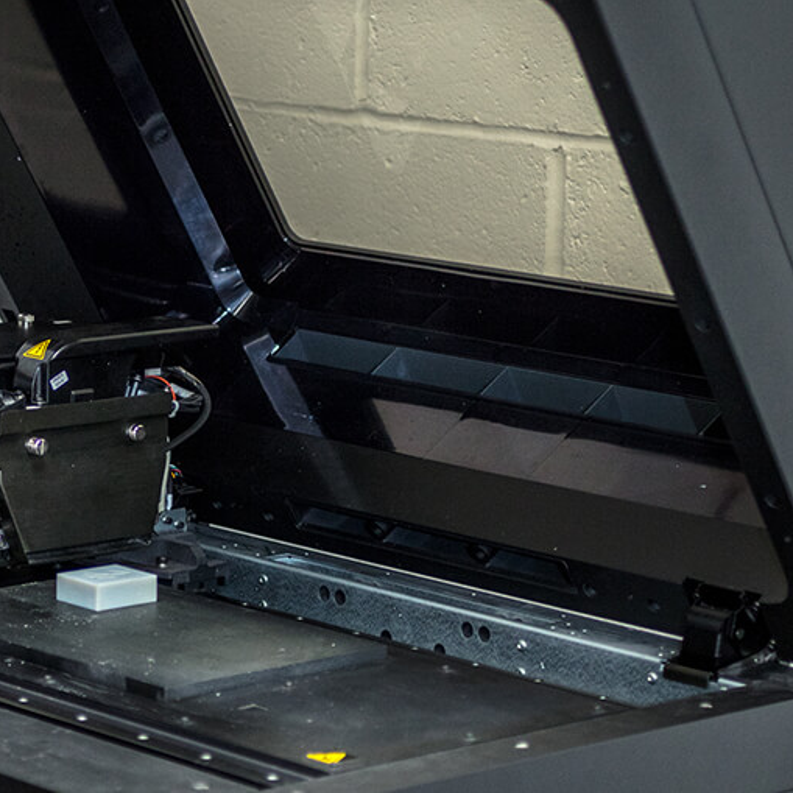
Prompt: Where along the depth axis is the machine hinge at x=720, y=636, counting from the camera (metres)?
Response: around 2.340 m

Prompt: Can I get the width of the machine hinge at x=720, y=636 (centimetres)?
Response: around 7.1 cm

